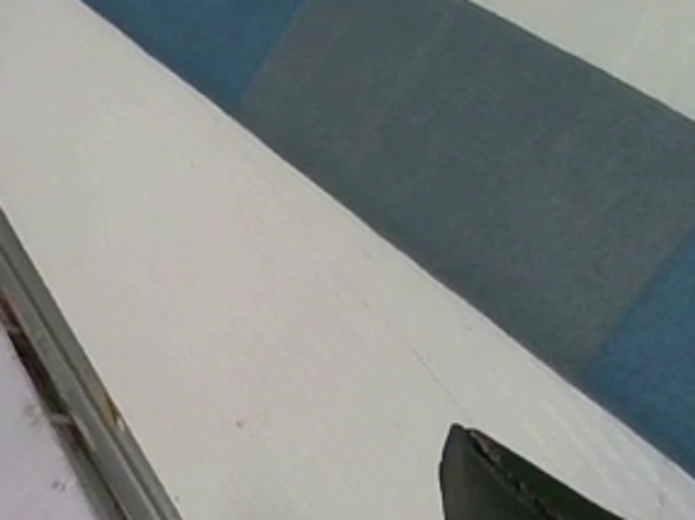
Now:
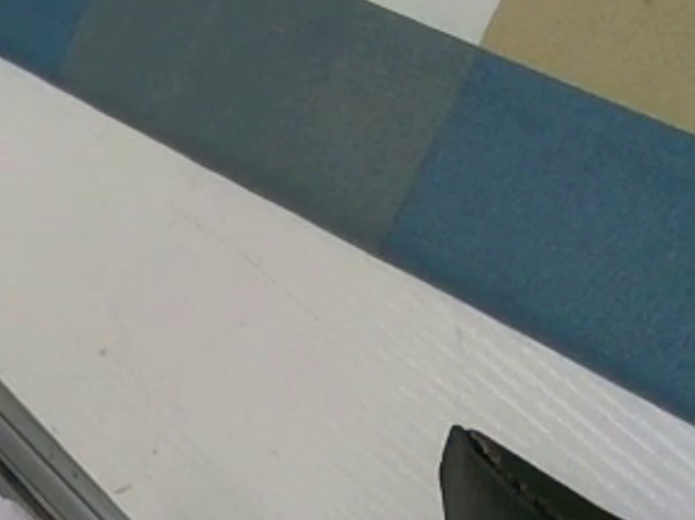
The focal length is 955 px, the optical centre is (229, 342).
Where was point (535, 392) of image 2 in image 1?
out of view
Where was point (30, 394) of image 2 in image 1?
[158, 452]
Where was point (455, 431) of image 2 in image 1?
on the gripper
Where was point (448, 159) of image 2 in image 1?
[682, 283]
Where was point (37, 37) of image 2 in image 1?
[222, 63]
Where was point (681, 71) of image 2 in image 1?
out of view
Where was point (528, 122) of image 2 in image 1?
out of view
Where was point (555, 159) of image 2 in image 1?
out of view
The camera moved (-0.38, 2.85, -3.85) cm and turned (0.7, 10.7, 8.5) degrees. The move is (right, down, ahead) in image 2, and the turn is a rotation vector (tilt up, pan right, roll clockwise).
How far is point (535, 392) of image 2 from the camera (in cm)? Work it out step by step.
In image 1: out of view, so can't triangulate
Estimated depth ~ 24.9 cm
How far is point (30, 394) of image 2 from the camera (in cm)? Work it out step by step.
In image 1: (158, 452)
Lens distortion: small
Without the rotation = (158, 452) rotated by (-0.7, -10.7, -8.5) degrees = (-7, 490)
Shift in y = 490 - 394 = 96 px
Pixels from centre = 490 - 342 = 148 px
Depth = (focal length * move down - pixels from centre * move ahead) / shift = (955 * 2.85 - 148 * (-3.85)) / 96 = (2721.75 - (-569.8)) / 96 = 3291.55 / 96 = 34.3 cm
